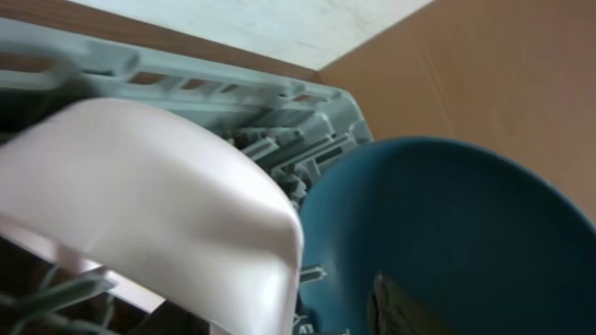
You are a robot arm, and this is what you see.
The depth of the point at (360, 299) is 11in.
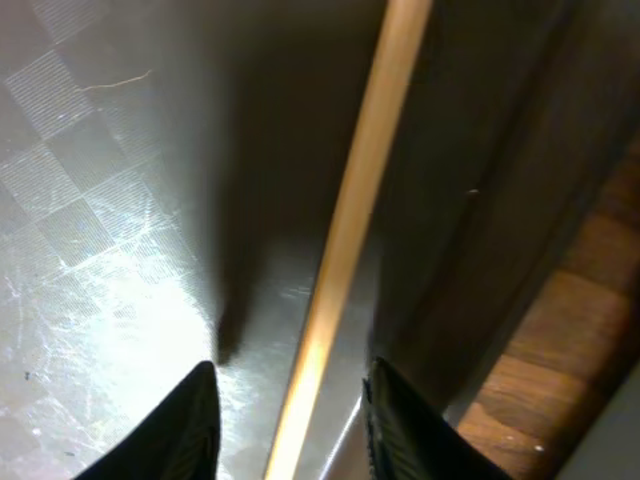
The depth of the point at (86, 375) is 4in.
